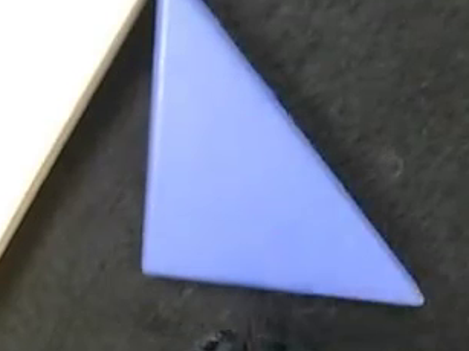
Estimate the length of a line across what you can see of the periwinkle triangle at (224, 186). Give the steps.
True size ≈ 3.6 cm
Endpoints: (143, 248), (300, 130)
Apparent size = √((300 - 143)² + (248 - 130)²) = 196 px
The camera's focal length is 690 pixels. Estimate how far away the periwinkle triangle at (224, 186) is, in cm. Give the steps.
Distance from the camera = focal length × true size / apparent size = 690 × 3.6 / 196 = 12.7 cm
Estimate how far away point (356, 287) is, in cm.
13.2
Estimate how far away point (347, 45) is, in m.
0.119
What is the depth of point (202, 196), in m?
0.123
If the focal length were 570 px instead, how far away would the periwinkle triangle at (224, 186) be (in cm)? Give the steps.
Distance from the camera = focal length × true size / apparent size = 570 × 3.6 / 196 = 10.5 cm
